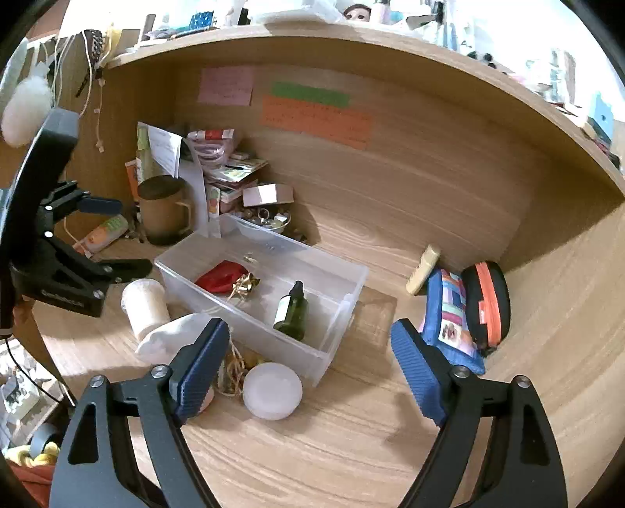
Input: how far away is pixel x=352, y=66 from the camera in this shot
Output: About 0.290 m.
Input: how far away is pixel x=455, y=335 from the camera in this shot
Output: About 0.288 m.
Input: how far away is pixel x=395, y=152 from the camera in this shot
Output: About 0.353 m.
